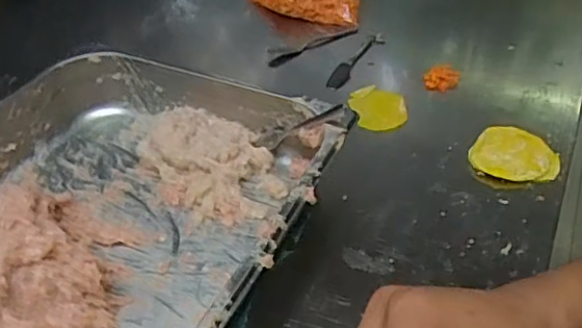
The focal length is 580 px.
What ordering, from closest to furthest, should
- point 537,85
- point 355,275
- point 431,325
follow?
point 431,325
point 355,275
point 537,85

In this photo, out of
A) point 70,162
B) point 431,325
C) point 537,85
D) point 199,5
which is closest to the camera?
point 431,325

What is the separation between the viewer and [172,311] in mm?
447

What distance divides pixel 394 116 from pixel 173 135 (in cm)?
24.8

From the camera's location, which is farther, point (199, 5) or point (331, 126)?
point (199, 5)

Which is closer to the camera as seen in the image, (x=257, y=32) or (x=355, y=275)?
(x=355, y=275)

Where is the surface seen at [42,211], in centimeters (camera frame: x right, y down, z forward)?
(-19.5, 3.8, 46.0)

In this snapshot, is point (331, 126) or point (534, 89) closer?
point (331, 126)

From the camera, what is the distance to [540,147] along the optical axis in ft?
1.95

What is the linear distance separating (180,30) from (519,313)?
78.4 cm

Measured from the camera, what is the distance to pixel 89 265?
42.5 centimetres

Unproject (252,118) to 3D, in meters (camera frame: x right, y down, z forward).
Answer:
(-0.039, -0.045, 0.579)

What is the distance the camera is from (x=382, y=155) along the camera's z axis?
58.7cm

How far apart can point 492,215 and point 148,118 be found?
36.2 centimetres

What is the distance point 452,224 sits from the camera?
0.52 m

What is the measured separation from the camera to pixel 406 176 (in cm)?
56.1

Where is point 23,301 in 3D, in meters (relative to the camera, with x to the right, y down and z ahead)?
(-0.185, 0.095, 0.405)

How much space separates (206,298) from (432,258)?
0.19m

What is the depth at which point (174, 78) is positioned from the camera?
59.4 centimetres

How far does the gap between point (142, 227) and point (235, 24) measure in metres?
0.46

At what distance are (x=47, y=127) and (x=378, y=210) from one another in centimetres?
35.0

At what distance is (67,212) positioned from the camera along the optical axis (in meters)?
0.52

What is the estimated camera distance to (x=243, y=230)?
1.661ft
